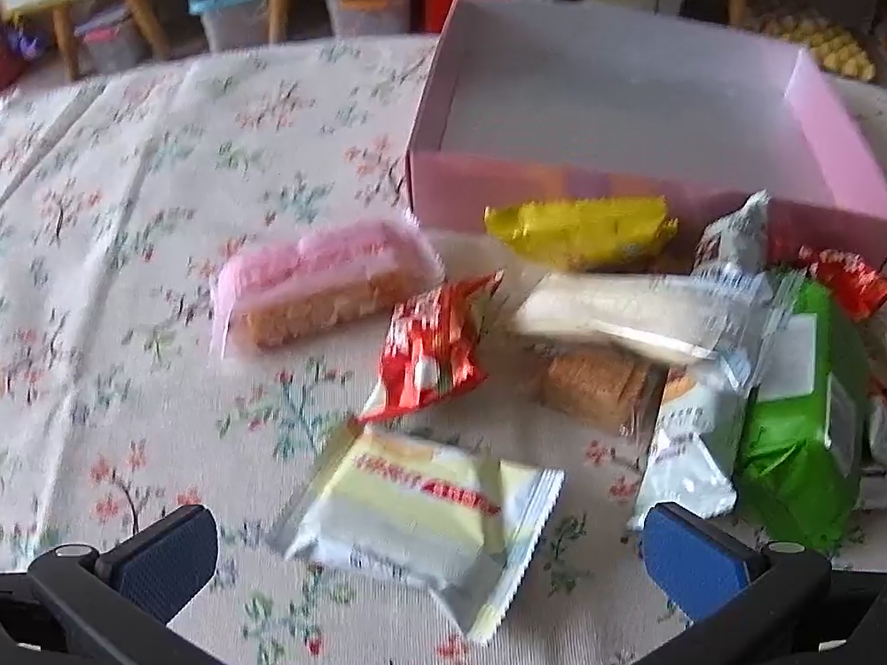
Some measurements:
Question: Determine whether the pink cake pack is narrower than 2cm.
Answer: Nope.

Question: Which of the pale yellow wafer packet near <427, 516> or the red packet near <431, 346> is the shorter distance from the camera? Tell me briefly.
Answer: The pale yellow wafer packet is nearer the lens.

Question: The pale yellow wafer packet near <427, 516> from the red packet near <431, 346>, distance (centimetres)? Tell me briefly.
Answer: I'd say 6.3cm.

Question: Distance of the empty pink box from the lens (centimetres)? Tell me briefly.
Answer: 28.2cm, roughly.

